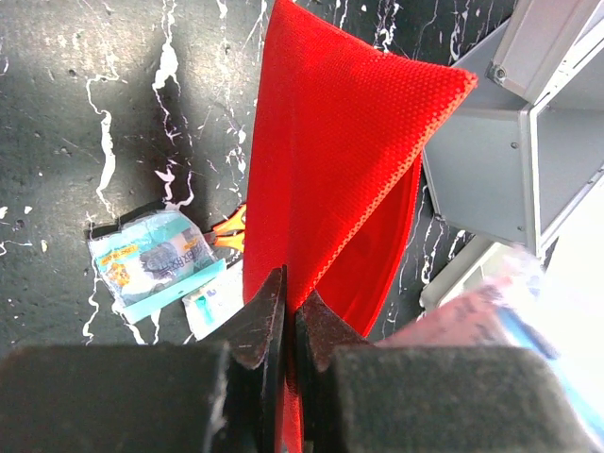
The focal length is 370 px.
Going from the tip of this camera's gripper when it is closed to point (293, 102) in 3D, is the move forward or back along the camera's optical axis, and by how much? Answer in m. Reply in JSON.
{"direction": "back", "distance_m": 0.029}

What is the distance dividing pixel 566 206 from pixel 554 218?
22mm

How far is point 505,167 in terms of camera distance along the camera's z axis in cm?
31.1

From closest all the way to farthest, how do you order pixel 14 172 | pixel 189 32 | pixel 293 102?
pixel 293 102 → pixel 14 172 → pixel 189 32

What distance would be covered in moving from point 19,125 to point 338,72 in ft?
0.620

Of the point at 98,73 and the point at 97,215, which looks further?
the point at 97,215

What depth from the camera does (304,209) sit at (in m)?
0.105

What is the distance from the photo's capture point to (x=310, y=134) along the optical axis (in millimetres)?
107

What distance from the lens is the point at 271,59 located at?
5.62 inches

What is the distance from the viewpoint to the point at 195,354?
0.107 ft

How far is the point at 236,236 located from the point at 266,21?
0.158 meters

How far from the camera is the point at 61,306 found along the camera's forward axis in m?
0.241

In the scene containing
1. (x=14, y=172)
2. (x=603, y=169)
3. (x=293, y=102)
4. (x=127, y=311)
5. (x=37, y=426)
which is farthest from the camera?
(x=603, y=169)

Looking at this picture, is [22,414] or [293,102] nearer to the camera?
[22,414]

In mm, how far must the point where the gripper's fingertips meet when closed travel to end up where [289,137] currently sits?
56

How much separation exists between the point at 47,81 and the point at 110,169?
5.7cm

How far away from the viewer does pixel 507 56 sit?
24.8 centimetres

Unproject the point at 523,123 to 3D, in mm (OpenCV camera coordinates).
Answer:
(168, -78, 270)

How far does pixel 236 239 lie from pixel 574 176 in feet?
1.225

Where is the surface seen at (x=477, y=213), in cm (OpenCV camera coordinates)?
(18.8, -1.6, 38.0)

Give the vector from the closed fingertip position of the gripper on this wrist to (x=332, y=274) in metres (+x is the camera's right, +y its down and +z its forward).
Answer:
(0.019, 0.002, 0.023)

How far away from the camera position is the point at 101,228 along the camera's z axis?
23.9 centimetres

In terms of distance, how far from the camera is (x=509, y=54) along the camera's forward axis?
0.807 ft

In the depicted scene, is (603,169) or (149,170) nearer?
(149,170)

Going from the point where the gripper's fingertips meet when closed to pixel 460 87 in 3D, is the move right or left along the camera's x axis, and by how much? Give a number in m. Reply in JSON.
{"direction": "right", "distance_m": 0.037}

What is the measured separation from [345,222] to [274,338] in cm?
3.3

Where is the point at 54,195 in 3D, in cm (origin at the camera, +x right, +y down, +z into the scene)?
(-14.4, -2.0, 21.8)
